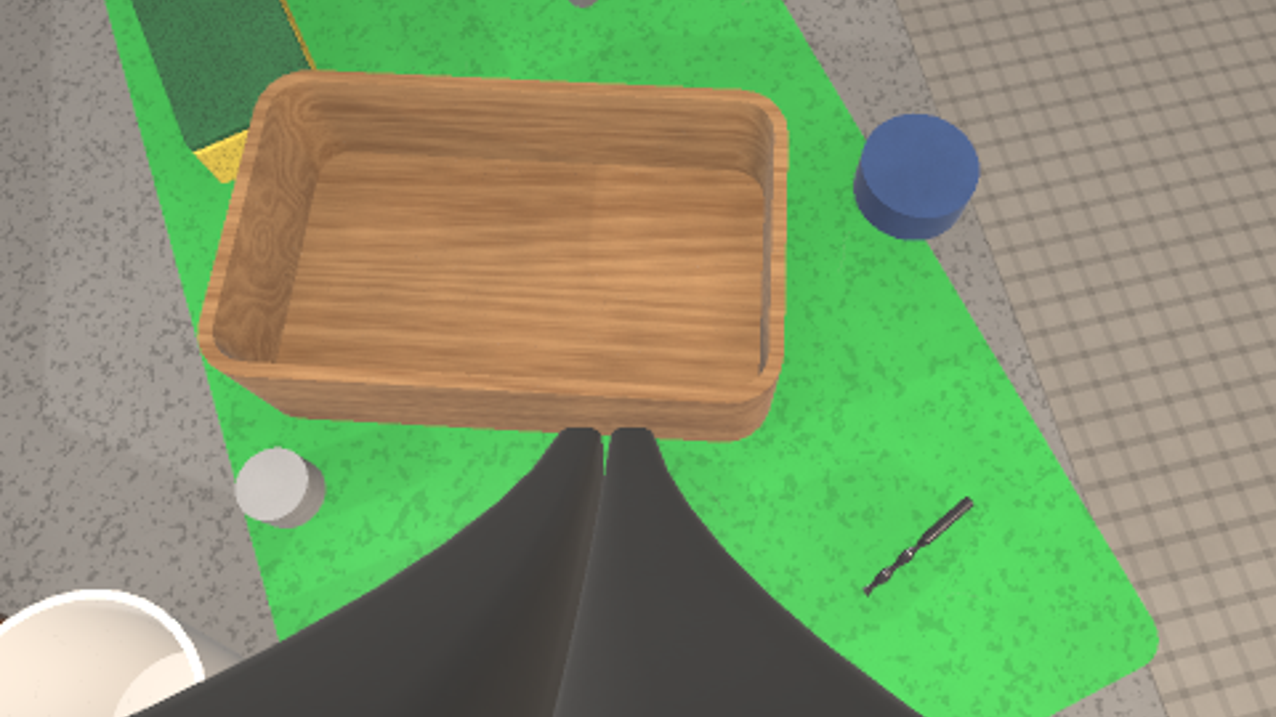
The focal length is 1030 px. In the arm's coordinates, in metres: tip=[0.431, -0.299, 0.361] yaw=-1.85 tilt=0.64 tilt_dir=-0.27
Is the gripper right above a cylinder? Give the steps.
Cylinder: at (280, 489)
Going straight down, the gripper lands at: (659, 612)
Error right in the picture ≈ -0.153 m
Error up in the picture ≈ 0.049 m
Picture right, in the arm's axes = (cos(yaw), sin(yaw)) = (cos(-1.85), sin(-1.85)) = (-0.276, -0.961)
Picture up, in the arm's axes = (-sin(yaw), cos(yaw)) = (0.961, -0.276)
Move = error right * picture right + error up * picture up = -0.153 * (-0.276, -0.961) + 0.049 * (0.961, -0.276) = (0.089, 0.134) m
New position = tip + move = (0.431, -0.299) + (0.089, 0.134) = (0.520, -0.165) m
Length of the move = sqrt(0.089^2 + 0.134^2) = 0.161 m
Lined up (within 0.02 m)? 0.161 >= 0.02, so no
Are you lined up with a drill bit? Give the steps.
Drill bit: at (921, 543)
Going straight down, the gripper lands at: (659, 612)
Error right in the picture ≈ 0.105 m
Error up in the picture ≈ 0.029 m
Picture right, in the arm's axes = (cos(yaw), sin(yaw)) = (cos(-1.85), sin(-1.85)) = (-0.276, -0.961)
Picture up, in the arm's axes = (-sin(yaw), cos(yaw)) = (0.961, -0.276)
Move = error right * picture right + error up * picture up = 0.105 * (-0.276, -0.961) + 0.029 * (0.961, -0.276) = (-0.001, -0.109) m
New position = tip + move = (0.431, -0.299) + (-0.001, -0.109) = (0.430, -0.408) m
Length of the move = sqrt((-0.001)^2 + (-0.109)^2) = 0.109 m
Lined up (within 0.02 m)? 0.109 >= 0.02, so no
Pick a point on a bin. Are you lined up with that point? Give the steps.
Bin: at (506, 256)
Going straight down, the gripper lands at: (659, 612)
Error right in the picture ≈ -0.073 m
Error up in the picture ≈ 0.157 m
Picture right, in the arm's axes = (cos(yaw), sin(yaw)) = (cos(-1.85), sin(-1.85)) = (-0.276, -0.961)
Picture up, in the arm's axes = (-sin(yaw), cos(yaw)) = (0.961, -0.276)
Move = error right * picture right + error up * picture up = -0.073 * (-0.276, -0.961) + 0.157 * (0.961, -0.276) = (0.171, 0.027) m
New position = tip + move = (0.431, -0.299) + (0.171, 0.027) = (0.602, -0.272) m
Length of the move = sqrt(0.171^2 + 0.027^2) = 0.173 m
Lined up (within 0.02 m)? 0.173 >= 0.02, so no
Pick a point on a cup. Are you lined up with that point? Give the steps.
Cup: at (97, 662)
Going straight down, the gripper lands at: (659, 612)
Error right in the picture ≈ -0.208 m
Error up in the picture ≈ -0.016 m
Picture right, in the arm's axes = (cos(yaw), sin(yaw)) = (cos(-1.85), sin(-1.85)) = (-0.276, -0.961)
Picture up, in the arm's axes = (-sin(yaw), cos(yaw)) = (0.961, -0.276)
Move = error right * picture right + error up * picture up = -0.208 * (-0.276, -0.961) + (-0.016) * (0.961, -0.276) = (0.042, 0.204) m
New position = tip + move = (0.431, -0.299) + (0.042, 0.204) = (0.473, -0.095) m
Length of the move = sqrt(0.042^2 + 0.204^2) = 0.208 m
Lined up (within 0.02 m)? 0.208 >= 0.02, so no
